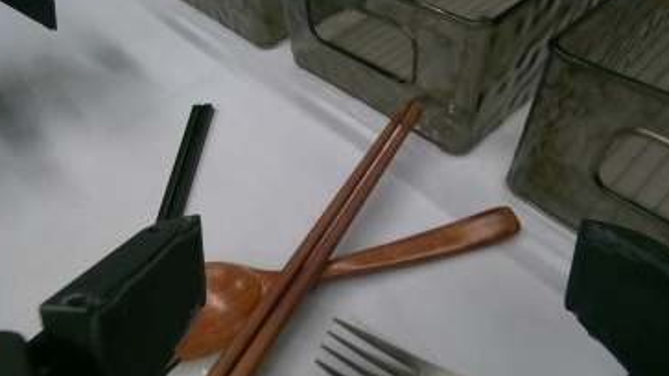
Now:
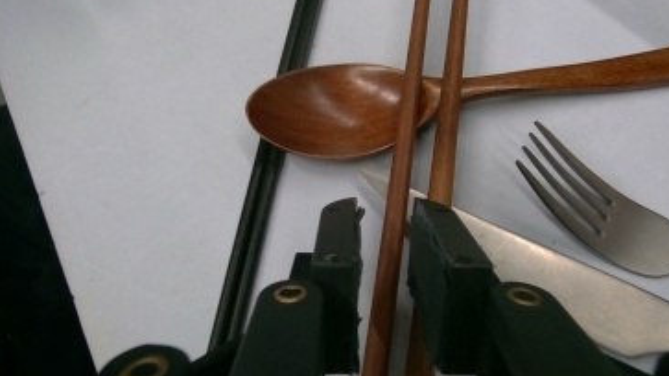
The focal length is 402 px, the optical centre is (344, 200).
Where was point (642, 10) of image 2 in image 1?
[442, 186]
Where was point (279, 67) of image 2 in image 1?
hidden
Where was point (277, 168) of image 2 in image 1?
hidden
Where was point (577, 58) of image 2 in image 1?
[395, 233]
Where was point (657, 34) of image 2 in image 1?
[454, 206]
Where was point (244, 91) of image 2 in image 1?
hidden
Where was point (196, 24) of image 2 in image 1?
[77, 229]
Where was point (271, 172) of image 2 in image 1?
out of view
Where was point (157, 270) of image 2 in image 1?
out of view
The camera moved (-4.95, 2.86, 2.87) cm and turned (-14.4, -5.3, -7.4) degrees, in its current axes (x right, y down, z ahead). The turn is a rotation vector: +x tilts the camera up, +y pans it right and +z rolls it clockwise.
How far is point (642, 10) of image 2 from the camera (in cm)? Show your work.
Match in image 1: (442, 186)
Lens distortion: small
Without the rotation = (442, 186) rotated by (14.4, 5.3, 7.4) degrees = (495, 96)
Parallax in x = 495 - 642 = -147 px
Pixels from centre = 495 - 344 = 151 px
Depth = (focal length * move right - pixels from centre * move ahead) / parallax = (402 * (-4.95) - 151 * 2.87) / (-147) = (-1989.9 - 433.37) / (-147) = -2423.27 / (-147) = 16.5 cm
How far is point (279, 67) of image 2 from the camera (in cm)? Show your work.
Match in image 1: hidden, so can't triangulate
Depth by eye: about 17.2 cm
